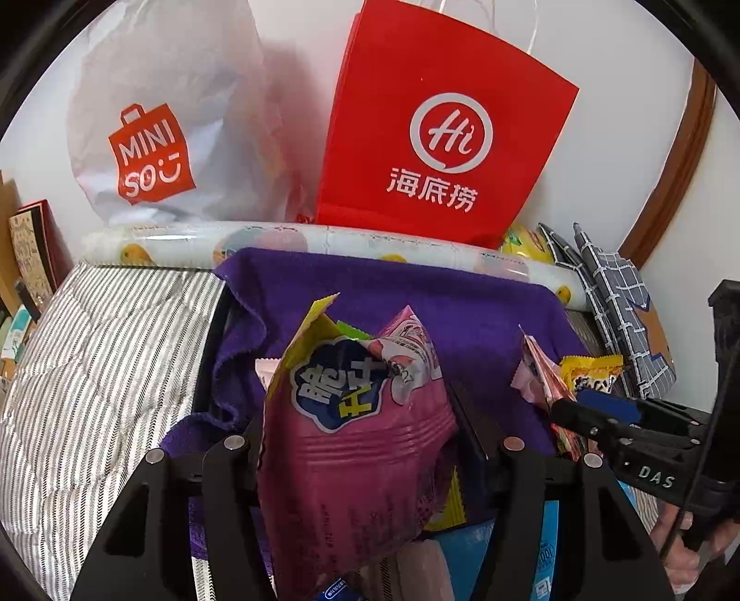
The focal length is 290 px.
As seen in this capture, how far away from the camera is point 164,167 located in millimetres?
171

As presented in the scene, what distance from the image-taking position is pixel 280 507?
0.06 m

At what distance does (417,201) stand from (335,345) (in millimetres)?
235

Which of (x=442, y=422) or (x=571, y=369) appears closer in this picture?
(x=442, y=422)

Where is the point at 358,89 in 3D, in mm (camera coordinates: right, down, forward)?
(-15, -195, 189)

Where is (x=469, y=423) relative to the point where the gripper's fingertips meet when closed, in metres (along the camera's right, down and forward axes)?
(0.032, 0.002, -0.043)

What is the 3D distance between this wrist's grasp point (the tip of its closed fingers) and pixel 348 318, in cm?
10.8

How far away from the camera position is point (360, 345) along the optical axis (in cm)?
8.9

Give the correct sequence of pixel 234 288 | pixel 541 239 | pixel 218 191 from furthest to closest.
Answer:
1. pixel 541 239
2. pixel 218 191
3. pixel 234 288

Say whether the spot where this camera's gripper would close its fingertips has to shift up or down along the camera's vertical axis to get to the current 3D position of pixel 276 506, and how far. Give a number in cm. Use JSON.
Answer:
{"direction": "down", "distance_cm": 1.7}

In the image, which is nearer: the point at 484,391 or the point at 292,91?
the point at 484,391

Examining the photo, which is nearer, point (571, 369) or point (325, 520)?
point (325, 520)

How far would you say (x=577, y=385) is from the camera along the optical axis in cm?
19.1

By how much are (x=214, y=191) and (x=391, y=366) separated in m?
0.23

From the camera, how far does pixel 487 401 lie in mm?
204

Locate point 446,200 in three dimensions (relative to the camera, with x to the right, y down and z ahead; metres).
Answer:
(0.075, -0.121, 0.277)

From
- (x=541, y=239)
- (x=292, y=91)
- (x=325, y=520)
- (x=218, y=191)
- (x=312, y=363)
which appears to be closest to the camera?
(x=325, y=520)

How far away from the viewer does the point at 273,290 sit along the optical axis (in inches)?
8.82

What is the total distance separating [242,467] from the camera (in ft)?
0.22

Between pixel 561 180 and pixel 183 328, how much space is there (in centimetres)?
55.6

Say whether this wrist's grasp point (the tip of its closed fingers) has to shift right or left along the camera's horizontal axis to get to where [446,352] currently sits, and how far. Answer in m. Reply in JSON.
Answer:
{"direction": "right", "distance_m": 0.059}

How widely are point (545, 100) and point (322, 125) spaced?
0.26 metres

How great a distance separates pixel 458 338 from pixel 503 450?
17.7 centimetres

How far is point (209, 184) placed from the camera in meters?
0.20

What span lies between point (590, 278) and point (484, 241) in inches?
7.54

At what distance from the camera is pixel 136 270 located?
0.21 m

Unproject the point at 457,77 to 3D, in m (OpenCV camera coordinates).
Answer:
(0.073, -0.212, 0.181)
